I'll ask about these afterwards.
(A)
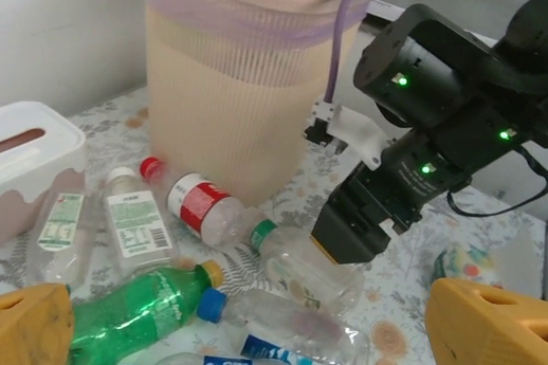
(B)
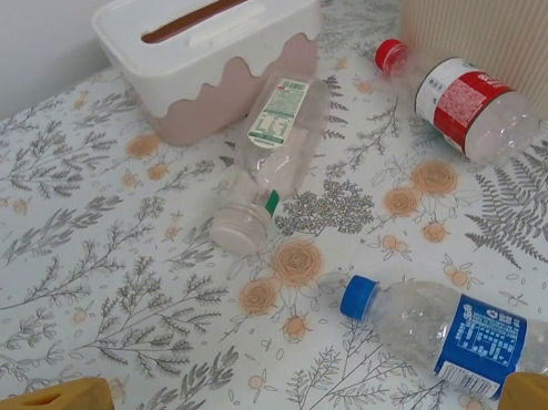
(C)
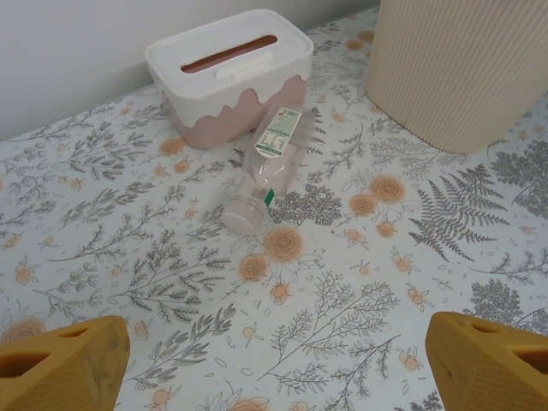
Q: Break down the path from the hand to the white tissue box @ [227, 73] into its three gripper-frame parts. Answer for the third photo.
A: left 55 millimeters; up 44 millimeters; forward 343 millimeters
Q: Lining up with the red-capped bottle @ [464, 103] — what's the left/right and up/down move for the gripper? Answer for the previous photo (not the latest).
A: right 129 millimeters; up 18 millimeters
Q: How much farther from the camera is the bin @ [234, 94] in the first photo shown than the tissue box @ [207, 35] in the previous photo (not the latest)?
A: 96 millimeters
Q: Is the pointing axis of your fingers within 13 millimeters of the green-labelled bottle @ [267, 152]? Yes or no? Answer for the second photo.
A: no
